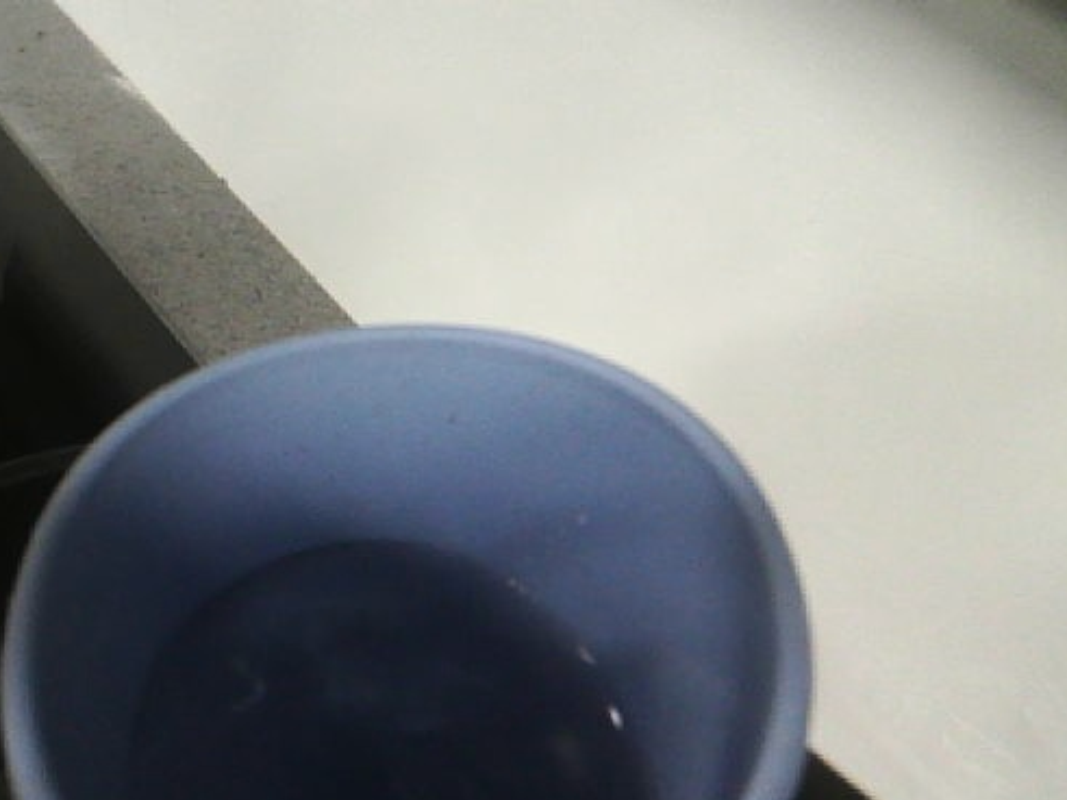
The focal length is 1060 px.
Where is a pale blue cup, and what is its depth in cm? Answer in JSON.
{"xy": [509, 451], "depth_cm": 12.9}
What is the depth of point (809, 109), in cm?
36.2
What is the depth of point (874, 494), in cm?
38.9
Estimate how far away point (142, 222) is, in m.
0.577
